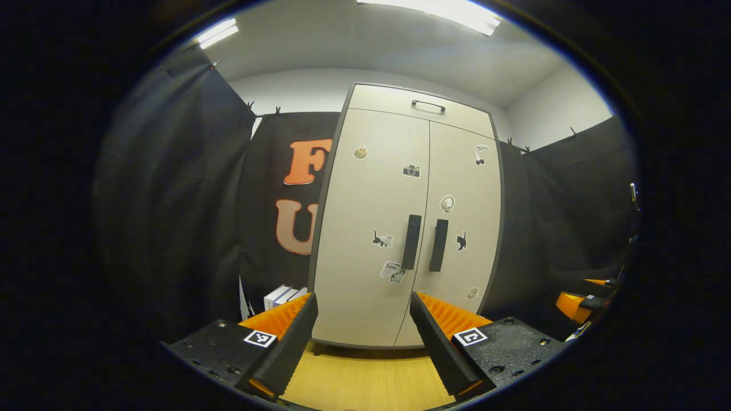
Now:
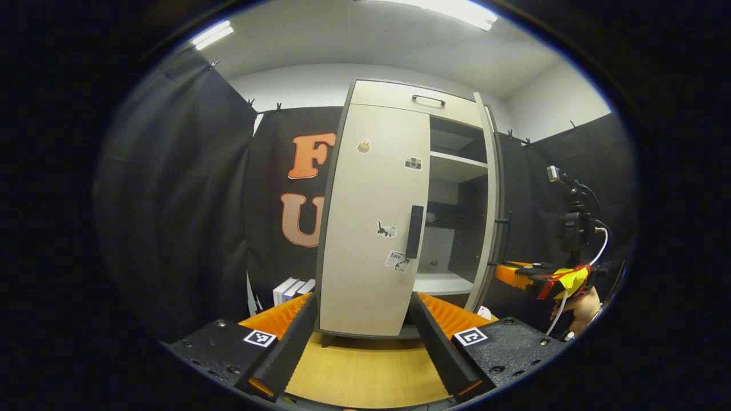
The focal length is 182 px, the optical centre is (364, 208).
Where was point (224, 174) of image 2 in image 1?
[220, 177]
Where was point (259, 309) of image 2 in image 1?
[251, 314]
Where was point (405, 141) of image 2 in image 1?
[403, 147]
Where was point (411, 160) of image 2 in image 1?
[409, 167]
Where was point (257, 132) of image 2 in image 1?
[255, 135]
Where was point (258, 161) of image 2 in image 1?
[254, 165]
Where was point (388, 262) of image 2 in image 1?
[383, 273]
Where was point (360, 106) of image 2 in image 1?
[358, 111]
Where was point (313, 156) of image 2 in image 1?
[310, 162]
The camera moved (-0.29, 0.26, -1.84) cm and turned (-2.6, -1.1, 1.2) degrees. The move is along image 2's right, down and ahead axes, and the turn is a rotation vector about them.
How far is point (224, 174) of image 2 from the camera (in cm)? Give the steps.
In image 1: (220, 177)
Lens distortion: too large to triangulate
Depth ≈ 79.9 cm
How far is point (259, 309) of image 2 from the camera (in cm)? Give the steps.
In image 1: (251, 314)
Lens distortion: too large to triangulate
Depth ≈ 98.4 cm
